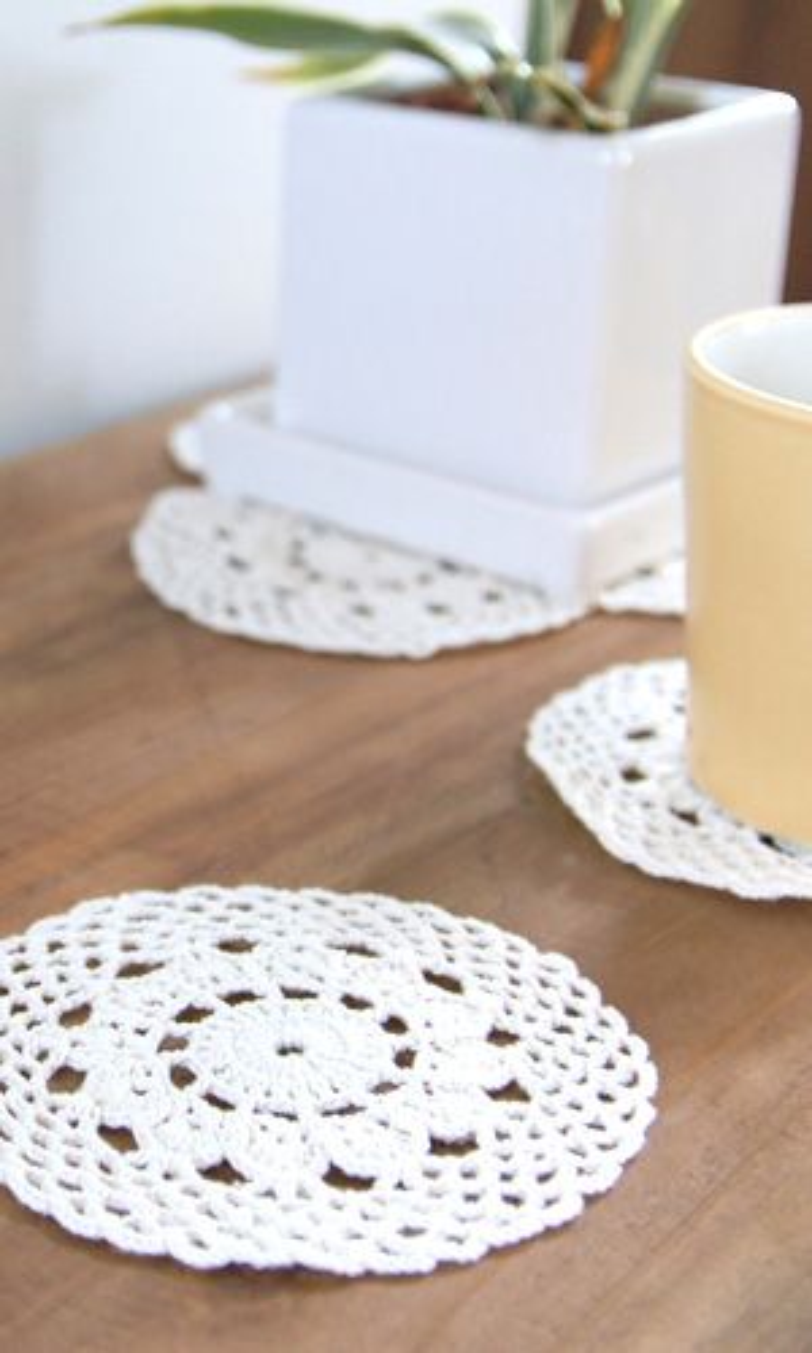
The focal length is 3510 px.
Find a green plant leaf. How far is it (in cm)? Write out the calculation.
Position in the image: (323, 69)
Edges: (250, 74), (377, 66)
Span in pixels = √((377 − 250)² + (74 − 66)²) = 127 px
Physical span ≈ 3.0 cm
Depth = focal length × physical span / span in pixels = 3510 × 3.0 / 127 = 82.9 cm
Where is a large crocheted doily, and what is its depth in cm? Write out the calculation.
Position in the image: (323, 583)
Edges: (133, 545), (577, 615)
Span in pixels = √((577 − 133)² + (615 − 545)²) = 449 px
Physical span ≈ 10.6 cm
Depth = focal length × physical span / span in pixels = 3510 × 10.6 / 449 = 82.9 cm
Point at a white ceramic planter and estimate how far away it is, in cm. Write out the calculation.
Position in the image: (507, 320)
Edges: (220, 488), (794, 125)
Span in pixels = √((794 − 220)² + (488 − 125)²) = 679 px
Physical span ≈ 16.2 cm
Depth = focal length × physical span / span in pixels = 3510 × 16.2 / 679 = 83.7 cm
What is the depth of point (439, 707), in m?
0.780
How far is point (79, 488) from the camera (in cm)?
88.5
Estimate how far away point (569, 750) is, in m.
0.758
